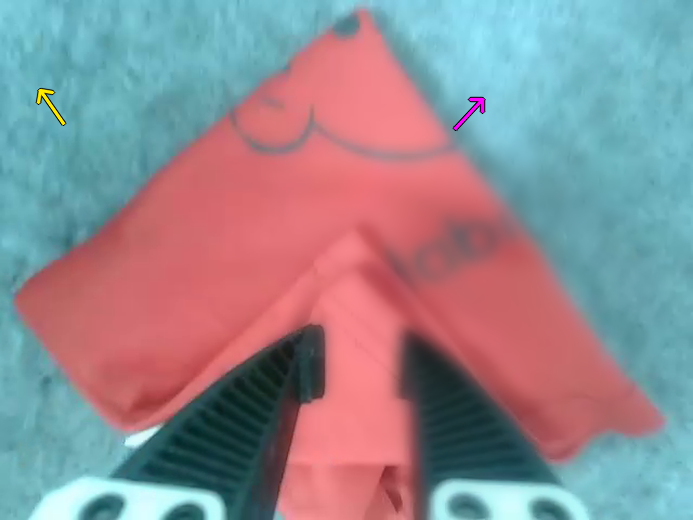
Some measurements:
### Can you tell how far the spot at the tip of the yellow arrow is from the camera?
Looks like 16.4 centimeters.

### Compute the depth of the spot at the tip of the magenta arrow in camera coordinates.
16.9 centimeters, roughly.

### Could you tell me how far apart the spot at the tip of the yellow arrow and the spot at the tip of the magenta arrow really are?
About 15.0 centimeters apart.

